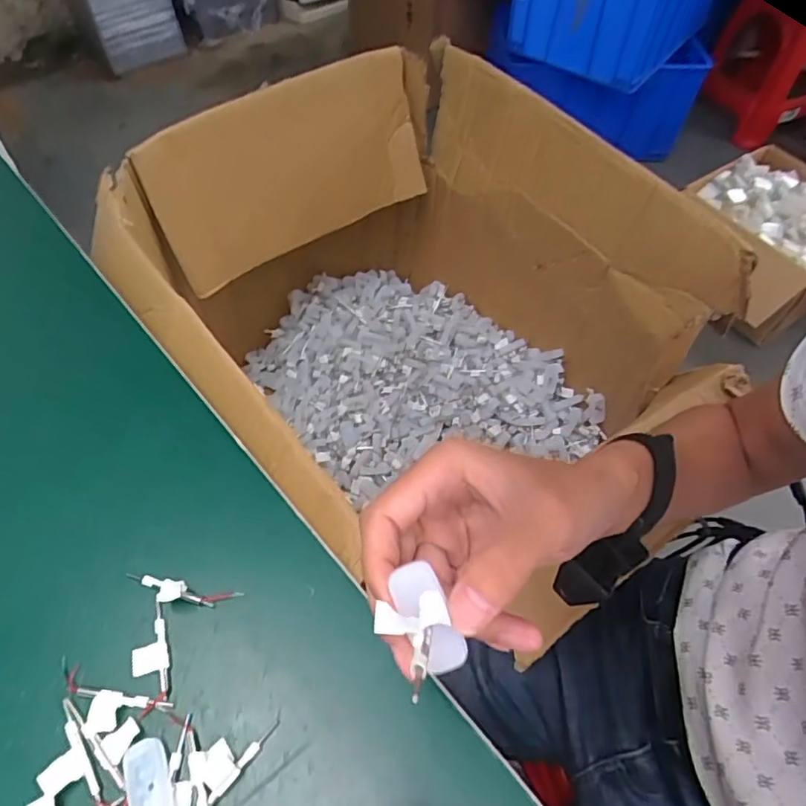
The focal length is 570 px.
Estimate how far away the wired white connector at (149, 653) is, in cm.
32.3
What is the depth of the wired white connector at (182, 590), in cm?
33.9
